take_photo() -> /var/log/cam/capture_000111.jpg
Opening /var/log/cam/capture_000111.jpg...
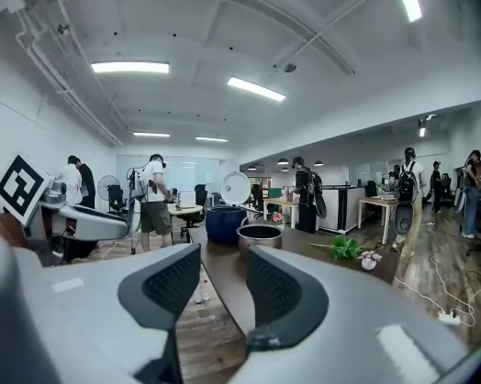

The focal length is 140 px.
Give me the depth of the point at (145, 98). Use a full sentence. Relative to the camera, the point at (145, 98) sits at a depth of 2.95 m.
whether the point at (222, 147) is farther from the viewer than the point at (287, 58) yes
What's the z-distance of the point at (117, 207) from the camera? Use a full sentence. Seen from the camera, the point at (117, 207) lies at a depth of 3.72 m.
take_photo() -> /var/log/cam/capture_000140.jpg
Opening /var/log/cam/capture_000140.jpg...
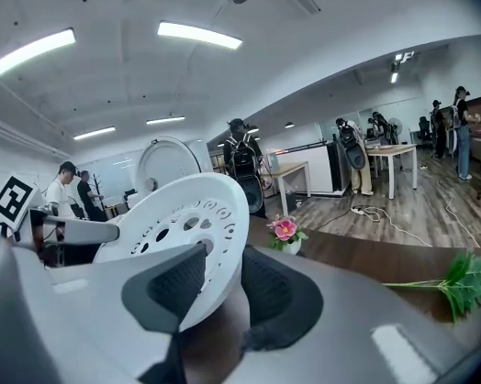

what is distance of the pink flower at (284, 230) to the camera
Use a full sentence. The pink flower at (284, 230) sits 0.41 m from the camera.
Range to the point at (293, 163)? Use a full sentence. The depth of the point at (293, 163) is 2.58 m.
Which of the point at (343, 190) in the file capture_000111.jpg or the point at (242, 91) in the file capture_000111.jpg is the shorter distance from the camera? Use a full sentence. Of the point at (343, 190) in the file capture_000111.jpg and the point at (242, 91) in the file capture_000111.jpg, the one in front from the camera's view is the point at (343, 190) in the file capture_000111.jpg.
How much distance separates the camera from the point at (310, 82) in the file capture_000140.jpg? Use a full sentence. From where the picture was taken, the point at (310, 82) in the file capture_000140.jpg is about 1.94 m away.
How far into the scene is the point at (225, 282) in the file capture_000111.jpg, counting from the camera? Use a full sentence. Looking through the camera, the point at (225, 282) in the file capture_000111.jpg is about 0.48 m away.
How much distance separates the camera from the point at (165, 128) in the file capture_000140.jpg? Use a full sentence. The distance from the camera to the point at (165, 128) in the file capture_000140.jpg is 4.55 m.
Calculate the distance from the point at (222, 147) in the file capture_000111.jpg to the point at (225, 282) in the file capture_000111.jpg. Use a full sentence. As the crow flies, the point at (222, 147) in the file capture_000111.jpg to the point at (225, 282) in the file capture_000111.jpg is 6.28 m.
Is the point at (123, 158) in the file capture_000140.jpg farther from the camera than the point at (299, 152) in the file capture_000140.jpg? yes
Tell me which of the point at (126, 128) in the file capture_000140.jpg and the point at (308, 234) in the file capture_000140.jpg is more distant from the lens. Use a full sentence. Comparing how far the point at (126, 128) in the file capture_000140.jpg and the point at (308, 234) in the file capture_000140.jpg are from the camera, the farther is the point at (126, 128) in the file capture_000140.jpg.
